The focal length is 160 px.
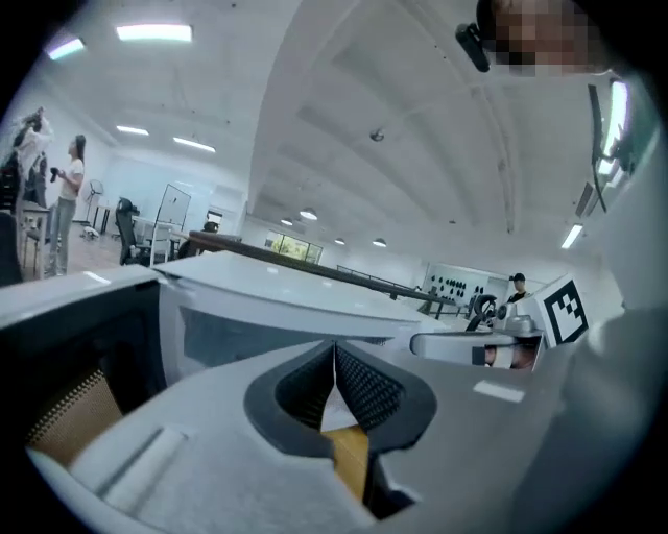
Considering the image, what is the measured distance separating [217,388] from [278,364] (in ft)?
0.108

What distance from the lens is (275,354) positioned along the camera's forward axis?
0.086 m

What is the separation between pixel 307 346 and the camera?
9.8 centimetres

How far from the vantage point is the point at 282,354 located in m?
0.086

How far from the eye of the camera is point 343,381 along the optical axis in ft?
0.300

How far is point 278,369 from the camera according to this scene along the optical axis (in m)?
0.069

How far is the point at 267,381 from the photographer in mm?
58

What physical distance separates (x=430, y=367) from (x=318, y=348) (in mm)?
68

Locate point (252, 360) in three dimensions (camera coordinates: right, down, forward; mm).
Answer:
(-46, 54, 75)

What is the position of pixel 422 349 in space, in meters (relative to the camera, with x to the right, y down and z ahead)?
(0.107, 0.105, 0.164)

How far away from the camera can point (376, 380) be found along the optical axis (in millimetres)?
67

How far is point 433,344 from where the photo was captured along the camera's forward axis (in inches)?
6.32

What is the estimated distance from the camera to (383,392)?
62mm

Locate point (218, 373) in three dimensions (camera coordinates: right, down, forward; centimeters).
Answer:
(-5.6, 5.3, 5.7)
